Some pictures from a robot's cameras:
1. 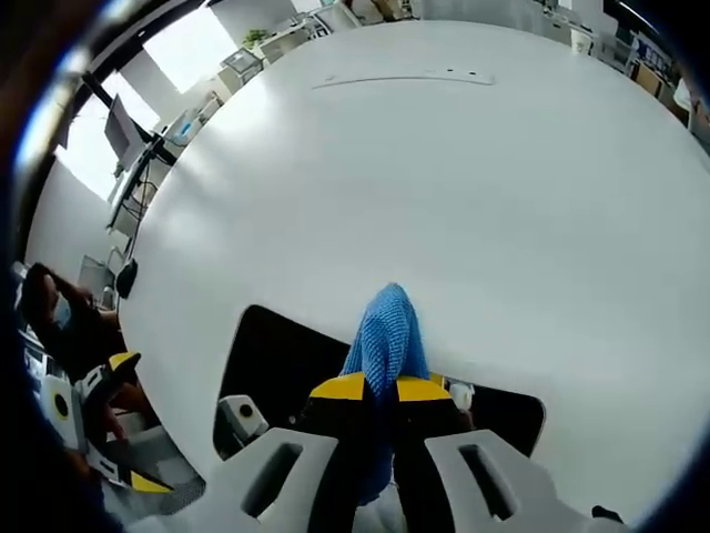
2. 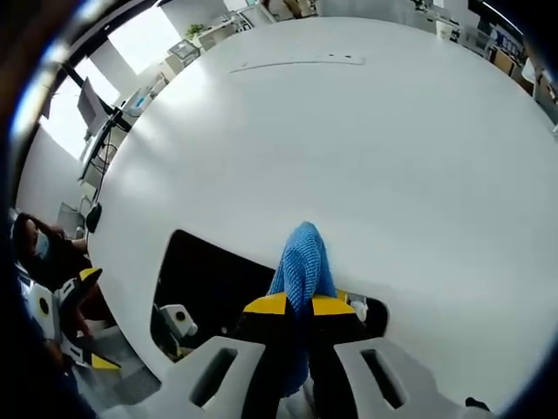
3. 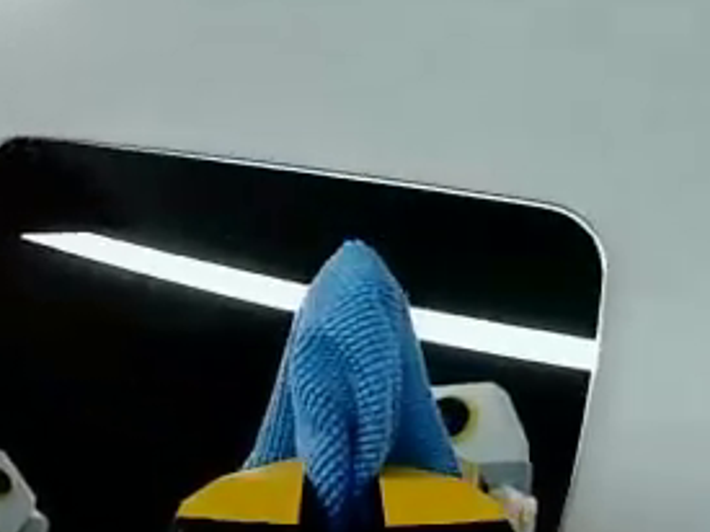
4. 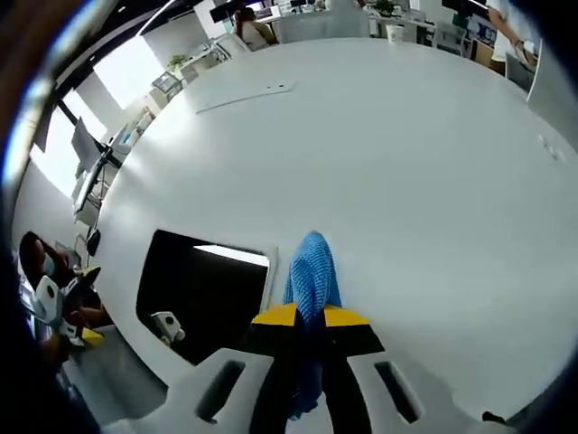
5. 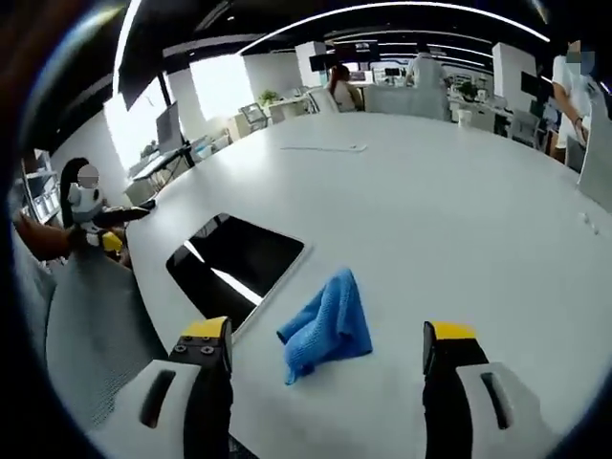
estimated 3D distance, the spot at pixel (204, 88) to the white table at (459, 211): 4441 mm
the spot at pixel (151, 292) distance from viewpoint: 246 mm
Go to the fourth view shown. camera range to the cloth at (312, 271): 102 mm
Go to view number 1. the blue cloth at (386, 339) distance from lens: 100 mm
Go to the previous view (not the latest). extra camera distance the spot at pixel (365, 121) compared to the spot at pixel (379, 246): 76 mm
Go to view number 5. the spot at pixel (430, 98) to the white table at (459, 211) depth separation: 551 mm
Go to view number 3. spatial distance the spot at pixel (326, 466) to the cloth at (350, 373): 18 mm
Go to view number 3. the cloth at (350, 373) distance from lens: 103 mm
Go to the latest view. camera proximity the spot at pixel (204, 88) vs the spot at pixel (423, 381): the spot at pixel (423, 381)
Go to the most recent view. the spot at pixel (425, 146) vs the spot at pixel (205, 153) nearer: the spot at pixel (425, 146)
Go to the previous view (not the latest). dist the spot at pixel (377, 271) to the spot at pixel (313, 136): 195 mm
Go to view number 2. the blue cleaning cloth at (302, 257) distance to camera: 102 mm
